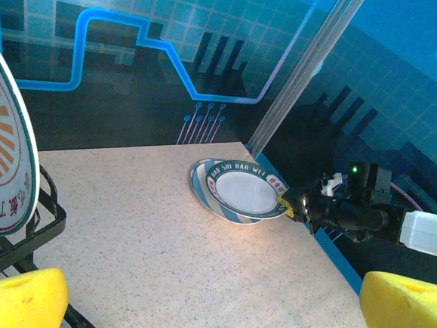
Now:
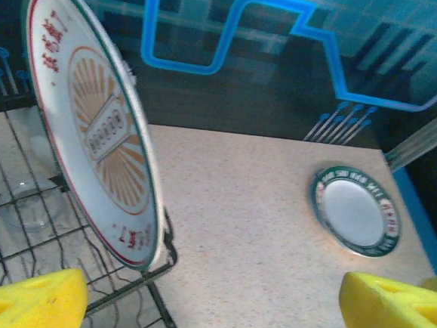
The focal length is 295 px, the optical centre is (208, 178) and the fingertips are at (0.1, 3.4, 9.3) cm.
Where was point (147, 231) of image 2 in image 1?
[22, 190]
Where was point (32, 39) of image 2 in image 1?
out of view
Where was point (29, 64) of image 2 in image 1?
out of view
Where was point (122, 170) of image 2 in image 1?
out of view
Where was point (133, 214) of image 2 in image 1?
[1, 185]
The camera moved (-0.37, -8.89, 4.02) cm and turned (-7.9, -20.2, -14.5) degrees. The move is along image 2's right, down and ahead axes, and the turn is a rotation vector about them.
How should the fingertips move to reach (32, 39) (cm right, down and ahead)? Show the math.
Same point in image 1: out of view, so can't triangulate
Depth: about 21.9 cm
Right of the camera: about -13.2 cm
Down from the camera: about -10.5 cm
Offset = (right, down, depth) - fingertips = (-13.2, -10.5, 21.9) - (0.1, 3.4, 9.3) = (-13.3, -13.9, 12.6) cm
Between the fingers? no
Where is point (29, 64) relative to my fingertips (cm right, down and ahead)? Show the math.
Same point in image 1: out of view, so can't triangulate
Depth: about 24.2 cm
Right of the camera: about -14.9 cm
Down from the camera: about -9.5 cm
Offset = (right, down, depth) - fingertips = (-14.9, -9.5, 24.2) - (0.1, 3.4, 9.3) = (-15.0, -12.9, 14.9) cm
Between the fingers? no
